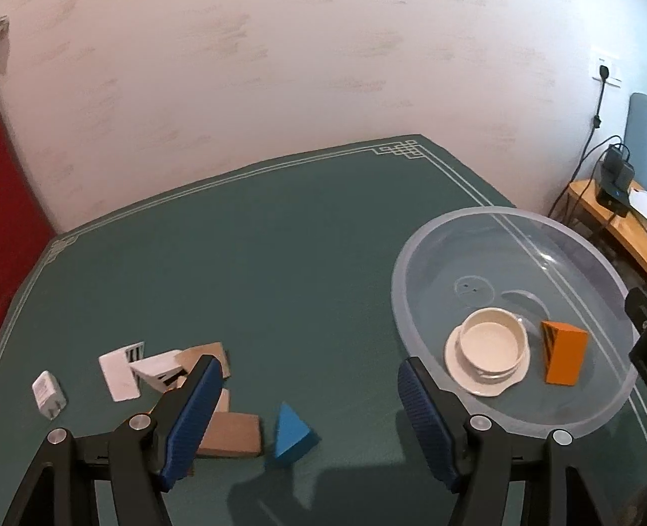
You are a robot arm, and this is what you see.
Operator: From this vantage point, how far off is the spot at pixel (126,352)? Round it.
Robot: about 21 cm
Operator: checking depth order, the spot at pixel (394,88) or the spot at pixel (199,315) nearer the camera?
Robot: the spot at pixel (199,315)
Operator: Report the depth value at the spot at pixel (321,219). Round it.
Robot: about 35 cm
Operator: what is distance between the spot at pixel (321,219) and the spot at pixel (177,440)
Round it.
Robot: about 30 cm
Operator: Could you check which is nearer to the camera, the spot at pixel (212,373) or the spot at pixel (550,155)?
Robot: the spot at pixel (212,373)
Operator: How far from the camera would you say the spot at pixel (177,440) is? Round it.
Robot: about 6 cm
